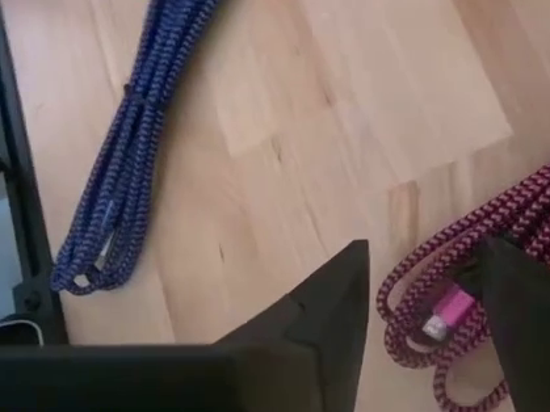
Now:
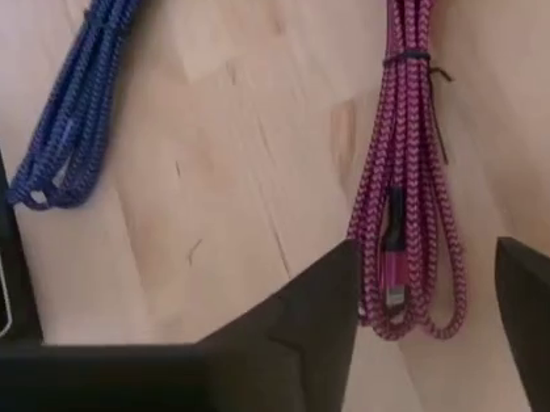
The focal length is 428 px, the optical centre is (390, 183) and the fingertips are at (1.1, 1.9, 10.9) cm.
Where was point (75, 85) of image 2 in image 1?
[115, 166]
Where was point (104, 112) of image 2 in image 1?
[144, 190]
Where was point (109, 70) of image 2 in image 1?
[149, 146]
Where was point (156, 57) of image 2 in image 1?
[197, 128]
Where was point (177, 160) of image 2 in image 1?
[220, 242]
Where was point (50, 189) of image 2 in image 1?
[92, 273]
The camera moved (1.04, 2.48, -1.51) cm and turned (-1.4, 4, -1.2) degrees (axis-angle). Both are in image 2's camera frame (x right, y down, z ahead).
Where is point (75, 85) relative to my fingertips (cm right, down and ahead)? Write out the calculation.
Same point in image 1: (115, 166)
Lens distortion: small
Corrected for the turn = (115, 166) rotated by (1.4, -4, 1.2) degrees = (71, 148)
Disparity in y = 148 - 85 = 63 px
Pixels from centre = 148 - 183 = -35 px
Depth = (focal length * move down - pixels from centre * move ahead) / disparity = (428 * 2.48 - (-35) * (-1.51)) / 63 = (1061.44 - 52.85) / 63 = 1008.59 / 63 = 16.0 cm
Right of the camera = (x - centre x) * depth / focal length = (75 - 390) * 16.0 / 428 = -11.8 cm
Down from the camera = (y - centre y) * depth / focal length = (85 - 183) * 16.0 / 428 = -3.7 cm
From the fingertips = (right, down, depth) - fingertips = (-11.8, -3.7, 16.0) - (1.1, 1.9, 10.9) = (-12.9, -5.6, 5.1) cm
Would the fingertips close on that exact spot? no
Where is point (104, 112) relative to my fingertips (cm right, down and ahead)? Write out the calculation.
Same point in image 1: (144, 190)
Lens distortion: small
Corrected for the turn = (144, 190) rotated by (1.4, -4, 1.2) degrees = (103, 174)
Disparity in y = 174 - 112 = 62 px
Pixels from centre = 174 - 183 = -9 px
Depth = (focal length * move down - pixels from centre * move ahead) / disparity = (428 * 2.48 - (-9) * (-1.51)) / 62 = (1061.44 - 13.59) / 62 = 1047.85 / 62 = 16.9 cm
Right of the camera = (x - centre x) * depth / focal length = (104 - 390) * 16.9 / 428 = -11.3 cm
Down from the camera = (y - centre y) * depth / focal length = (112 - 183) * 16.9 / 428 = -2.8 cm
From the fingertips = (right, down, depth) - fingertips = (-11.3, -2.8, 16.9) - (1.1, 1.9, 10.9) = (-12.4, -4.7, 6.0) cm
Would the fingertips close on that exact spot? no
